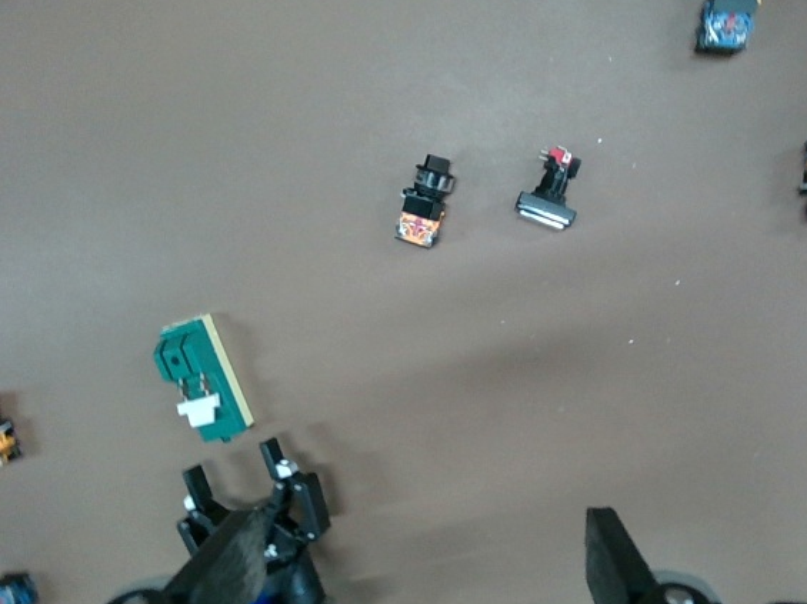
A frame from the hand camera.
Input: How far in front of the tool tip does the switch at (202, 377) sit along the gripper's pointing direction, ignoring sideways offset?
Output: 35.5 centimeters.
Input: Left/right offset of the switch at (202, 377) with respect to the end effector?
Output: Left: 22.9 centimeters.
